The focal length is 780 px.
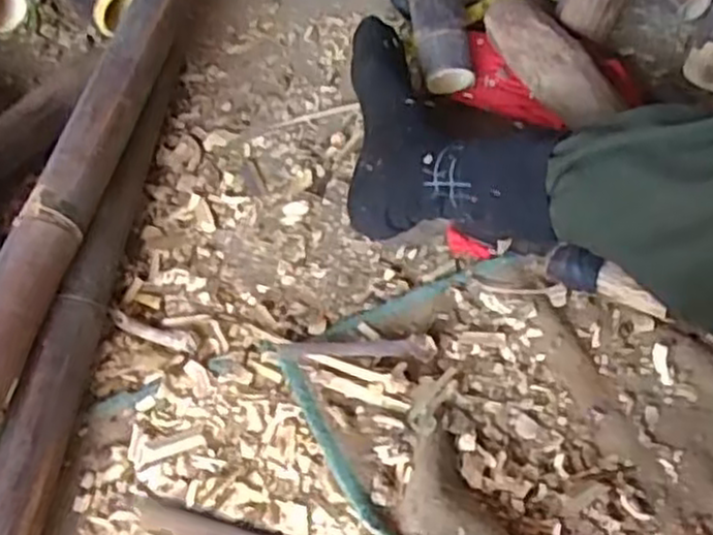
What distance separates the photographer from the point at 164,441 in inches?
25.55

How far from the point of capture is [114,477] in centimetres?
63.4

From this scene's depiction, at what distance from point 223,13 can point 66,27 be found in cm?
20.1

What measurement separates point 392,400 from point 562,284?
192 millimetres

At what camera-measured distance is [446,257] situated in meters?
0.75

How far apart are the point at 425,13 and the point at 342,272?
1.020ft

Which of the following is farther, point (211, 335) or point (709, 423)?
point (211, 335)

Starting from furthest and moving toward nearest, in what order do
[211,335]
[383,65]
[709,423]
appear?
[383,65] → [211,335] → [709,423]

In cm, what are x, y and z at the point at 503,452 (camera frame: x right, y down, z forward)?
(11.7, 14.7, 62.6)

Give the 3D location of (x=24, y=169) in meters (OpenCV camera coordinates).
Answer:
(-0.348, -0.103, 0.825)

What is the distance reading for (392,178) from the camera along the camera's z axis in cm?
72.1

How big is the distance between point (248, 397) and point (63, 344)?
6.23 inches

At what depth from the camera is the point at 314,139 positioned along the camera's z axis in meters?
0.85

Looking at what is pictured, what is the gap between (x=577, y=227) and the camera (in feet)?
1.99

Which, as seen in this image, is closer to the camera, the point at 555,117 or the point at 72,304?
the point at 72,304

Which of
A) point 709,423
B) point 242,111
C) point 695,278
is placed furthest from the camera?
point 242,111

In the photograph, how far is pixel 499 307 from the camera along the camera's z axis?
0.71 metres

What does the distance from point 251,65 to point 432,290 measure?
0.39m

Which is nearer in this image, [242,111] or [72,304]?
[72,304]

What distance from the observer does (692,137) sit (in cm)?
56.2

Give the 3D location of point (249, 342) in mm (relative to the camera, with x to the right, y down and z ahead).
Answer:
(-95, 67, 704)

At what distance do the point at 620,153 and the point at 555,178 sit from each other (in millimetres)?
60

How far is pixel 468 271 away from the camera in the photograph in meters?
0.73
